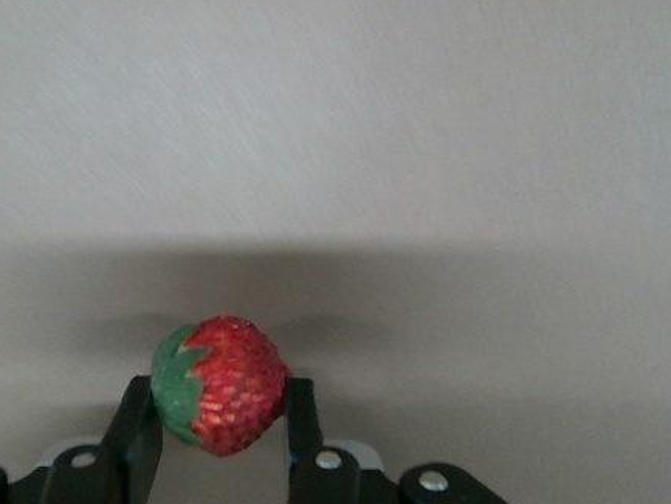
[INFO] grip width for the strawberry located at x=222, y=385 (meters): 0.032
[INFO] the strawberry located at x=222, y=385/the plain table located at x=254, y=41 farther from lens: plain table
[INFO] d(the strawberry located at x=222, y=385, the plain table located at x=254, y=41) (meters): 0.094
